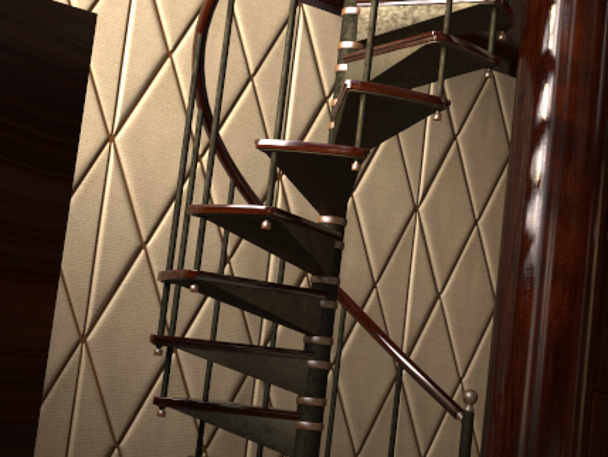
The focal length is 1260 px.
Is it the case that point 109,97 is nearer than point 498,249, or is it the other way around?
point 109,97

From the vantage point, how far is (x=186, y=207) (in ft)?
12.0

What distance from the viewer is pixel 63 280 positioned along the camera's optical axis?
3.67 meters

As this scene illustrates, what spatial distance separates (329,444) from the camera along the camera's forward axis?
388 cm

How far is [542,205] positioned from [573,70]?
0.41 meters

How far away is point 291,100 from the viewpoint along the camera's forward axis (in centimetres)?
415

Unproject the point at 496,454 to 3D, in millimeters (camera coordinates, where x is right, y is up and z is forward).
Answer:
(551, -648, 3568)

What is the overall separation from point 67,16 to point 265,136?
1.77m

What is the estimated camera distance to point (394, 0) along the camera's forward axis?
351cm

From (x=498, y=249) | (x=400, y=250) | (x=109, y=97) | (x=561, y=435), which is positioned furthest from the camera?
(x=498, y=249)

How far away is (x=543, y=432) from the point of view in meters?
3.52

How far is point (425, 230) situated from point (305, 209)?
54 cm

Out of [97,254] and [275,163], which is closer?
[275,163]

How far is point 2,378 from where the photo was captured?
226 centimetres

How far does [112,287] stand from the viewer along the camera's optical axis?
3751 mm

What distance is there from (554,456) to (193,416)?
40.1 inches

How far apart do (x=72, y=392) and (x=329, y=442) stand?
78 cm

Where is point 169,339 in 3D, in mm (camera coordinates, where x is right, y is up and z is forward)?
(-352, -294, 3397)

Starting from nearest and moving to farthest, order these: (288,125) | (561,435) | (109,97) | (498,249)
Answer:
1. (561,435)
2. (109,97)
3. (288,125)
4. (498,249)

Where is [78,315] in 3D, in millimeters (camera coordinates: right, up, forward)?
(-636, -248, 3691)

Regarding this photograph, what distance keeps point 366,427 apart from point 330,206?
1.13 m

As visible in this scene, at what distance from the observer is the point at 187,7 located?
3918mm

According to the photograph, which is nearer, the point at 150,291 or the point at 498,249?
the point at 150,291
